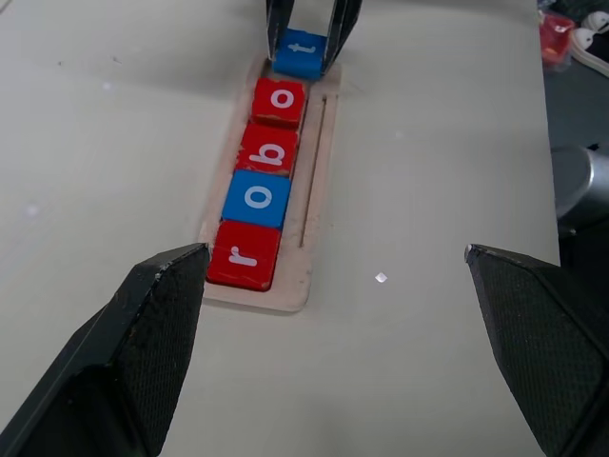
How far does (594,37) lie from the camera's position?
1.285 m

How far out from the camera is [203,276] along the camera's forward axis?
97 mm

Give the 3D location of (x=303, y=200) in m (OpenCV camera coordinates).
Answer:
(-0.001, -0.016, 0.202)

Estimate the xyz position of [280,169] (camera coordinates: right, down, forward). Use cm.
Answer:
(-1.3, -3.2, 20.3)

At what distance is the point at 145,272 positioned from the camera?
72 millimetres

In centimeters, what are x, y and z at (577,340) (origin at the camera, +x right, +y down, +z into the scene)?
(4.5, 1.8, 6.1)

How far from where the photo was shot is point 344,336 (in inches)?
6.93

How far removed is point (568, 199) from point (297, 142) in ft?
0.919

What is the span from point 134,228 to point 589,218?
378 millimetres

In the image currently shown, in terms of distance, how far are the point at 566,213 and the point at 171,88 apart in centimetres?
35.3

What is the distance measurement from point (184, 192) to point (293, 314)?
8.9cm

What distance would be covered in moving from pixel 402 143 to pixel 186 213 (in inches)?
5.25

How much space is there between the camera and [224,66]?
245 millimetres

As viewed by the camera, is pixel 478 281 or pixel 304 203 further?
pixel 304 203

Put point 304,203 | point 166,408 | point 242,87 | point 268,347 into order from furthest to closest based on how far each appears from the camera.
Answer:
point 242,87 → point 304,203 → point 268,347 → point 166,408

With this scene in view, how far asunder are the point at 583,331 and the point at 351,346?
0.122 m

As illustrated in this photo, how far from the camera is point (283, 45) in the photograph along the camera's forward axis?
233 millimetres

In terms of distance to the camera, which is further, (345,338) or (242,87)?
(242,87)

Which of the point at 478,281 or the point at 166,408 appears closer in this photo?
the point at 166,408

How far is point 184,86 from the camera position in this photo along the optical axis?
0.772 feet

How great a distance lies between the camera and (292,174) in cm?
20.9

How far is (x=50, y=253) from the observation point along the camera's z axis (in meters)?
0.183

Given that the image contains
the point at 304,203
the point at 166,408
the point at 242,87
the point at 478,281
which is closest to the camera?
the point at 166,408
